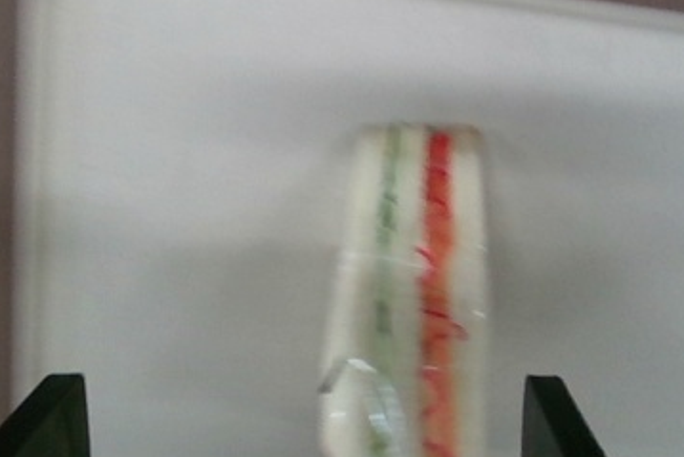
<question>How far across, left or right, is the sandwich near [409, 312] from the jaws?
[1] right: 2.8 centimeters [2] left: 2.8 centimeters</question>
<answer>1</answer>
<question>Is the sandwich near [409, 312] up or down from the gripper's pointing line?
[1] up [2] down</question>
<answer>2</answer>
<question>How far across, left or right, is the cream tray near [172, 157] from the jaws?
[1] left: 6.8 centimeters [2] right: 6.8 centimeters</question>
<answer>1</answer>
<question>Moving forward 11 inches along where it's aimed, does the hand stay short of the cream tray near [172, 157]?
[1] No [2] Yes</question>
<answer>1</answer>
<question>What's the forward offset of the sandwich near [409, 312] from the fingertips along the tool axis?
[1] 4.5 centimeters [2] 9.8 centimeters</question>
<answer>2</answer>
